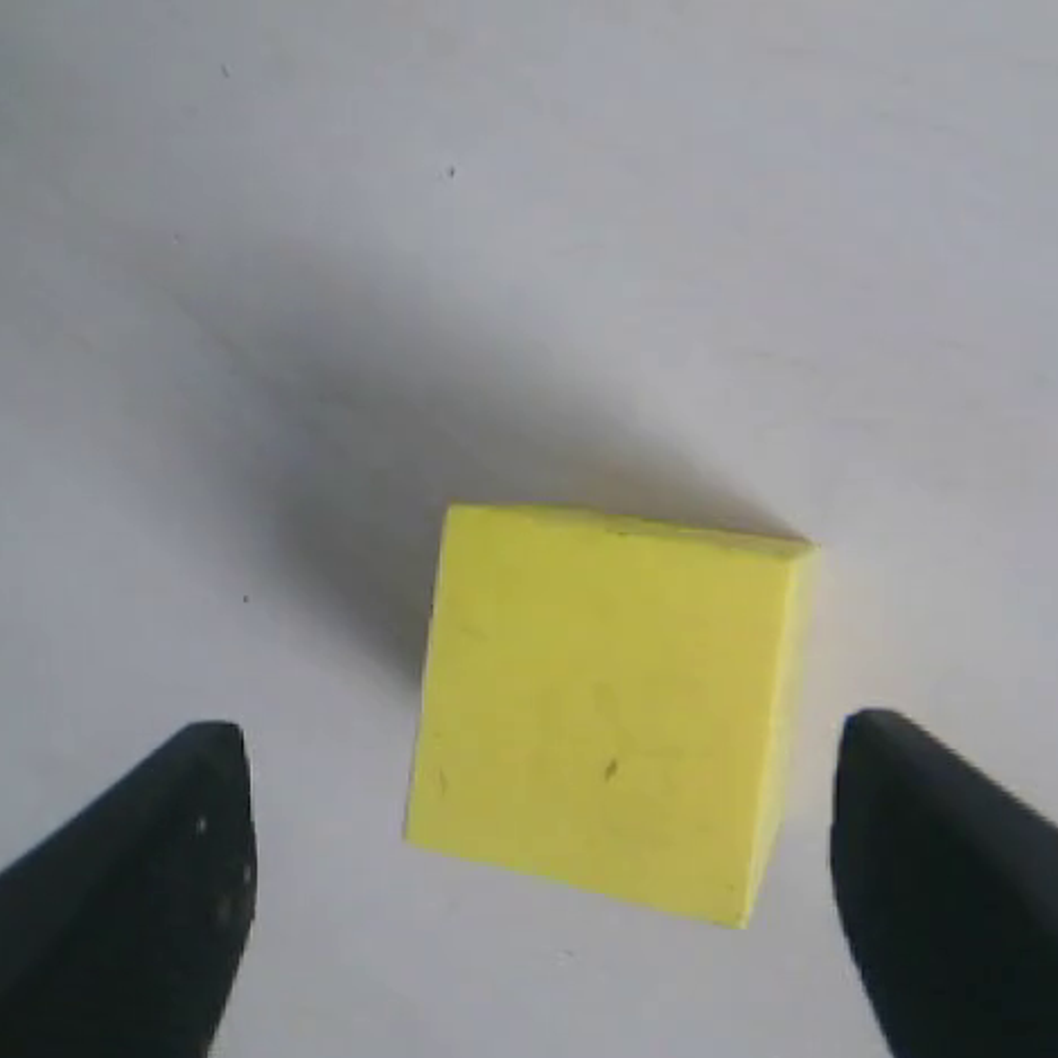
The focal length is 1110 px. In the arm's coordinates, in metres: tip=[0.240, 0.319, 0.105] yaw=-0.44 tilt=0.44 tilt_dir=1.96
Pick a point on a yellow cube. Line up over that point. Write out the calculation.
Yellow cube: at (614, 655)
Going straight down, the gripper lands at: (660, 674)
Gap right in the picture ≈ -0.008 m
Gap up in the picture ≈ 0.003 m
Picture right, in the arm's axes = (cos(yaw), sin(yaw)) = (cos(-0.44), sin(-0.44)) = (0.905, -0.426)
Picture up, in the arm's axes = (-sin(yaw), cos(yaw)) = (0.426, 0.905)
Move = gap right × picture right + gap up × picture up = -0.008 × (0.905, -0.426) + 0.003 × (0.426, 0.905) = (-0.006, 0.006) m
New position = tip + move = (0.240, 0.319) + (-0.006, 0.006) = (0.234, 0.325) m
Length of the move = √((-0.006)² + 0.006²) = 0.008 m
Already lined up (within 0.02 m)? 0.008 < 0.02, so yes
